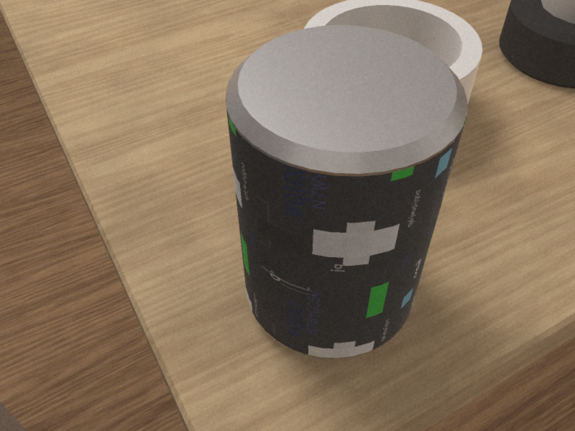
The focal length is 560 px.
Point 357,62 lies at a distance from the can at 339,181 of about 1.9 inches.
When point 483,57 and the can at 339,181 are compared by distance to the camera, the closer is the can at 339,181.
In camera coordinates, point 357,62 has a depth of 6.9 inches.
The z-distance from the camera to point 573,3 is 13.1 inches.
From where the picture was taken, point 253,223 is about 7.3 inches away.
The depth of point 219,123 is 13.0 inches.
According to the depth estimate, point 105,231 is 10.8 inches from the camera.
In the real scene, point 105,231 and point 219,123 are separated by 3.9 inches, point to point.
